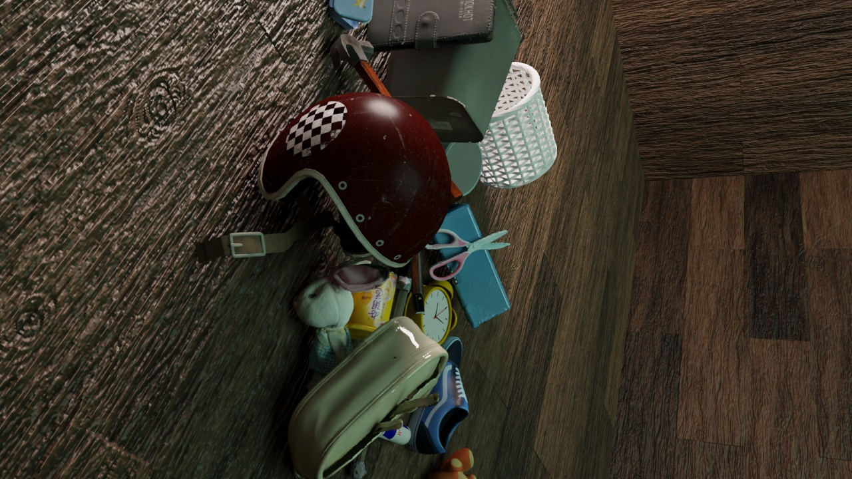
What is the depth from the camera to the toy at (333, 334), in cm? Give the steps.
Opposite edges: (372, 263), (310, 388)
Physical span across the view ≈ 19.1 cm
Span in pixels = sqrt((372 - 310)^2 + (388 - 263)^2) = 140 px
Focal length ≈ 610 px
Distance = focal length * physical span / span in pixels = 610 * 19.1 / 140 = 83.2 cm
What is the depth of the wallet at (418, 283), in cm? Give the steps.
Opposite edges: (414, 256), (419, 314)
Physical span across the view ≈ 10.0 cm
Span in pixels = sqrt((419 - 414)^2 + (314 - 256)^2) = 58 px
Distance = focal length * physical span / span in pixels = 610 * 10.0 / 58 = 105.2 cm
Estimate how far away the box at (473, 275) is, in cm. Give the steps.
Opposite edges: (449, 209), (491, 319)
Physical span across the view ≈ 23.2 cm
Span in pixels = sqrt((491 - 449)^2 + (319 - 209)^2) = 118 px
Distance = focal length * physical span / span in pixels = 610 * 23.2 / 118 = 119.9 cm
